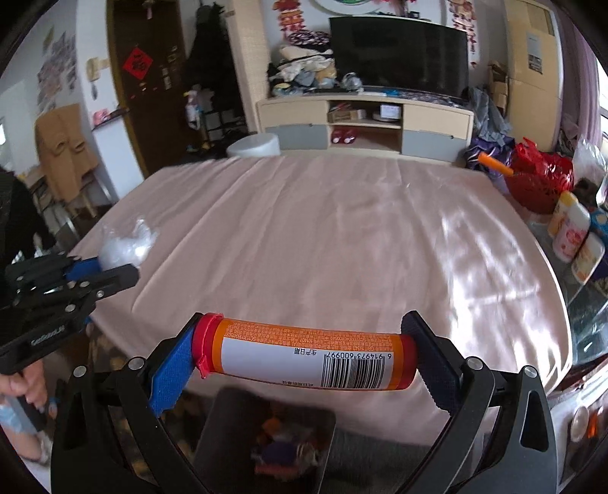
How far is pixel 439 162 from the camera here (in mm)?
1298

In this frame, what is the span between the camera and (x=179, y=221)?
406 mm

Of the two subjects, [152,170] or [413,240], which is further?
[152,170]

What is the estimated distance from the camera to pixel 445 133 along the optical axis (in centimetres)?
115.4

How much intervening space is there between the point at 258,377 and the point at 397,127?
1594 millimetres

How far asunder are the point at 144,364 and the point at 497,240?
1.397ft

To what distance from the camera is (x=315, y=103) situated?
132.1cm

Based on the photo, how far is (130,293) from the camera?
277mm

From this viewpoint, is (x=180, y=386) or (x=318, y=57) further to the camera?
(x=318, y=57)

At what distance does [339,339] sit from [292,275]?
0.624 ft

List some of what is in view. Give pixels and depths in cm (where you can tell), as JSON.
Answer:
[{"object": "white barcode label", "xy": [307, 355], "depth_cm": 8.6}, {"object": "dark square-mouthed waste bin", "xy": [265, 436]}, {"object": "round white stool", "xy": [254, 146], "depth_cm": 124.3}, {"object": "pale pink cloth", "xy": [323, 243], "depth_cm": 31.6}, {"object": "red woven basket", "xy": [539, 182]}, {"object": "dark flat television", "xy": [399, 53]}]

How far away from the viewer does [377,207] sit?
1.208 feet

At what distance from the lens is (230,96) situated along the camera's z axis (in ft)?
5.491

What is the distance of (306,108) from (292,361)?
1.607m

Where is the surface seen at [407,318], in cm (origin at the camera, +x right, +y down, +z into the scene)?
(5.0, 3.3, 10.2)

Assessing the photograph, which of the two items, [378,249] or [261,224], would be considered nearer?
[378,249]

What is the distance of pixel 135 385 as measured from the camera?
0.052 m

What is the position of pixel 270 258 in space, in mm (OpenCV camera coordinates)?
(-43, 11, 305)
